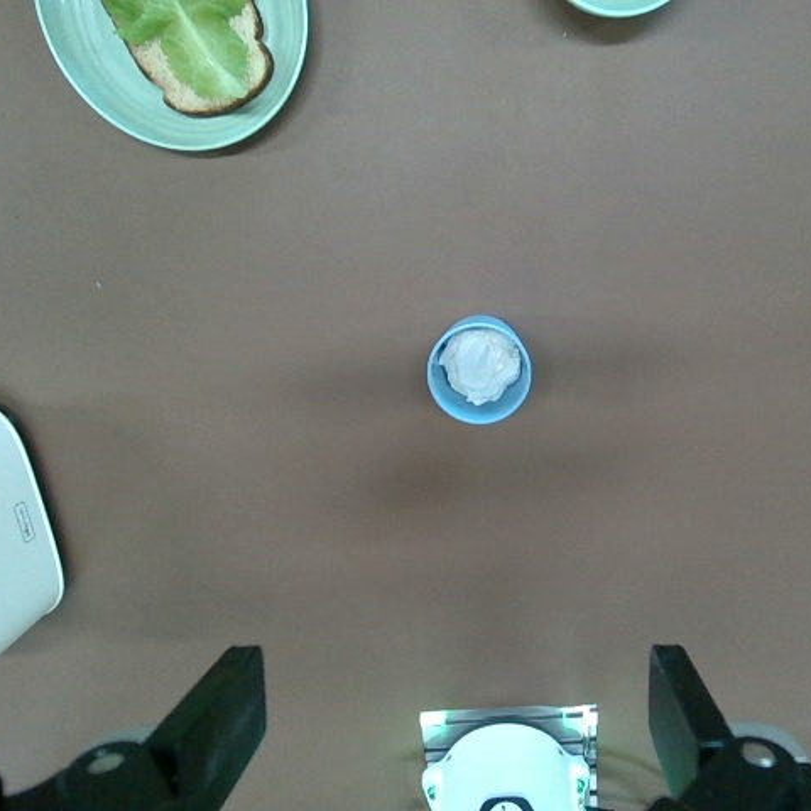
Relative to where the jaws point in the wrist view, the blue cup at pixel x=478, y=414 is 2.9 centimetres up.
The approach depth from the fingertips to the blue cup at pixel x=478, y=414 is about 36.7 centimetres.
